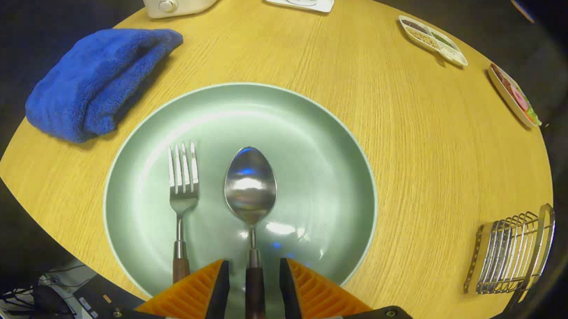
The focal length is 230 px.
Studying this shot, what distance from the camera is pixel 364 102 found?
22.5cm

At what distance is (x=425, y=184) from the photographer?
19.1 centimetres

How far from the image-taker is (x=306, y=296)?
0.09 m

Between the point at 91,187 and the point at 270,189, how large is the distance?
160 mm

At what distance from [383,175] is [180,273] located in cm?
18.2

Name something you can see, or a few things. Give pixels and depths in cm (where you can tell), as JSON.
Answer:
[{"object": "wire cutlery holder", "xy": [509, 251]}, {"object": "round wooden table", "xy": [419, 123], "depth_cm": 22.4}, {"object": "pale green plate", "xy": [322, 144], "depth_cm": 17.8}, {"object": "folded blue towel", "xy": [98, 81], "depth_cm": 13.6}]

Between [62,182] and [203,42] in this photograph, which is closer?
[62,182]

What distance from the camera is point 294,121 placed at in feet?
0.60

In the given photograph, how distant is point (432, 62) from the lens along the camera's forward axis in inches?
11.52

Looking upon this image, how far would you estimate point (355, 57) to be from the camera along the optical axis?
260mm

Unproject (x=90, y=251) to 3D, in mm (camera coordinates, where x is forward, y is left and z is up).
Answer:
(124, 159, -86)

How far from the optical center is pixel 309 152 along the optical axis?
177 mm

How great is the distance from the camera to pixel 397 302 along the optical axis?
13.7cm

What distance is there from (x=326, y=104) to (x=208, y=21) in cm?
23.6

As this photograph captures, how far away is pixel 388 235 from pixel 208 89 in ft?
0.65

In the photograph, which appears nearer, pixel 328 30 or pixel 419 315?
pixel 419 315

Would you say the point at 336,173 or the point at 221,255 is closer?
the point at 221,255

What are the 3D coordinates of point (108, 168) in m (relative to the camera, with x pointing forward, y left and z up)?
(0.159, 0.154, -0.007)
